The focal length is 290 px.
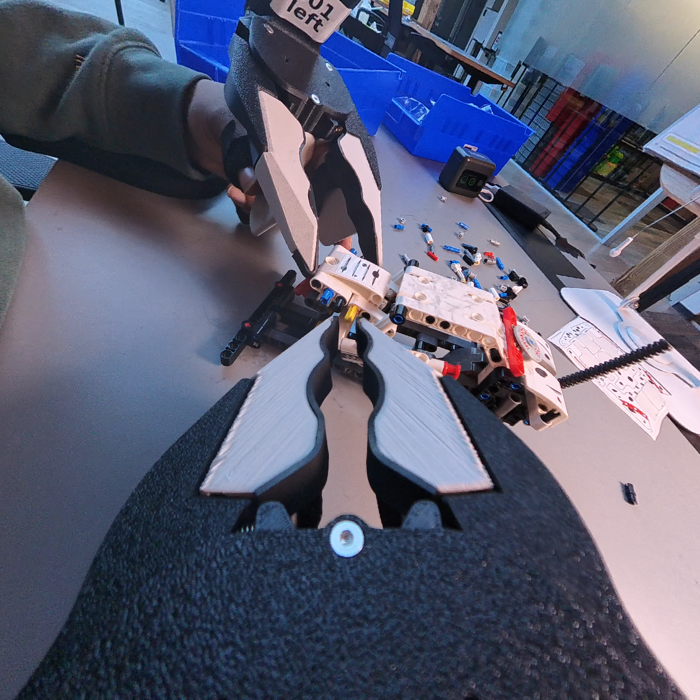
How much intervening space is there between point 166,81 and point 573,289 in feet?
1.74

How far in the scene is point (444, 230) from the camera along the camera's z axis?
42.3 centimetres

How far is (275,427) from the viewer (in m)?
0.08

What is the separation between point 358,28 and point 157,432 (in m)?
2.82

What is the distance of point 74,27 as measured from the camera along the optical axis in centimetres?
20.3

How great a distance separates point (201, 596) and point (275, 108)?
0.21 meters

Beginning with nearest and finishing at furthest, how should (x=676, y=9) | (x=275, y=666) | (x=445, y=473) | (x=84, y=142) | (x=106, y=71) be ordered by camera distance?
(x=275, y=666), (x=445, y=473), (x=106, y=71), (x=84, y=142), (x=676, y=9)

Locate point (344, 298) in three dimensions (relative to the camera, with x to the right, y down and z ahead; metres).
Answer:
(-0.003, -0.027, 0.155)

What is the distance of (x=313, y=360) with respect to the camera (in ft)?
0.34

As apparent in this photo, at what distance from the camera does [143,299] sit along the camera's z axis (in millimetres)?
195

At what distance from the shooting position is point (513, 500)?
62 millimetres

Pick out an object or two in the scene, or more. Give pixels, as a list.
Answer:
- sticker sheet (613, 375)
- yellow pin (350, 312)

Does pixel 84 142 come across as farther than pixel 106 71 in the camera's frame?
Yes

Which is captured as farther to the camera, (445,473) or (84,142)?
(84,142)

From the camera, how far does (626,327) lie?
0.41 metres

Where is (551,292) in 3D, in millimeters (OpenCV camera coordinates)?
(287, -81, 417)

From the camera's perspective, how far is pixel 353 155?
0.19 meters

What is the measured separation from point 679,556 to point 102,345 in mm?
415
